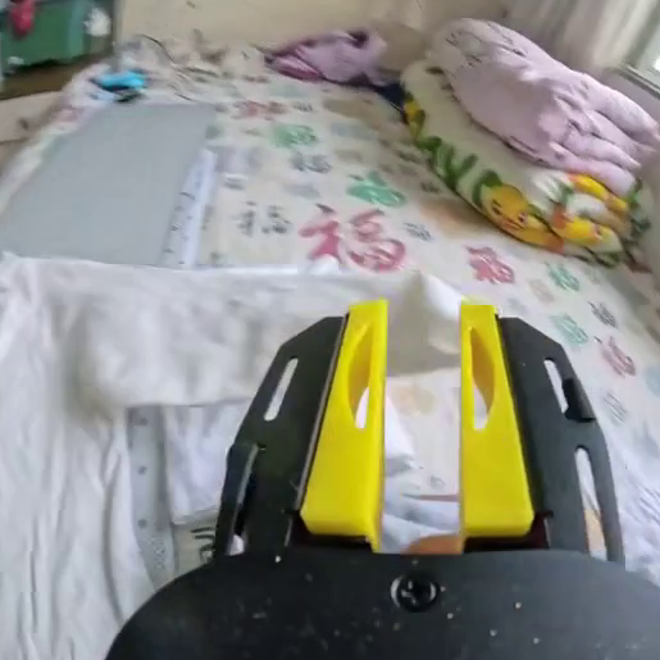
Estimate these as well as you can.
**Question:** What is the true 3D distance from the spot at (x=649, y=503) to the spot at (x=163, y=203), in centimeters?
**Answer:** 116.3 cm

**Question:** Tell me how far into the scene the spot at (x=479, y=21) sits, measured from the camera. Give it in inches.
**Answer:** 39.6 in

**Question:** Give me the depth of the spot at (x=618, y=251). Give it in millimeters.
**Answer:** 929 mm

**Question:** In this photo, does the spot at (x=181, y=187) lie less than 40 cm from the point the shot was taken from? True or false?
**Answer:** False

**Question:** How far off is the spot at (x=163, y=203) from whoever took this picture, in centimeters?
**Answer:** 75.6 cm

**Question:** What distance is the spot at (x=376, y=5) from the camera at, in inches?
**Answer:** 57.8 in

